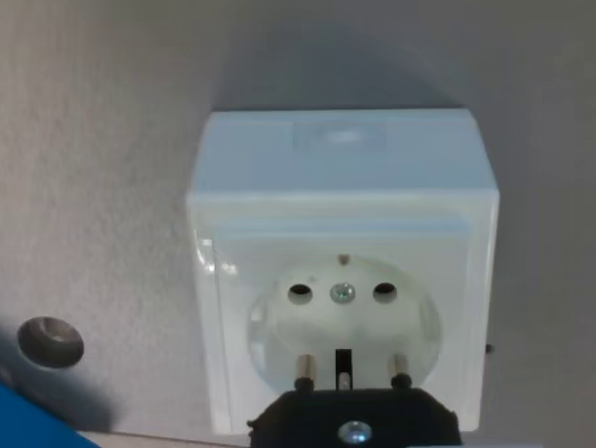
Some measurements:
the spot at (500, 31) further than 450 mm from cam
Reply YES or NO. NO
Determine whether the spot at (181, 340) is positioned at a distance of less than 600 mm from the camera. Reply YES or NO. YES
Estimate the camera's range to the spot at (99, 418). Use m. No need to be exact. It's 0.24 m away.
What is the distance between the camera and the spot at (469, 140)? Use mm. Estimated at 175 mm.
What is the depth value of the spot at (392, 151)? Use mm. Estimated at 172 mm.
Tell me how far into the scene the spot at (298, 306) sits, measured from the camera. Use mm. 182 mm or so.
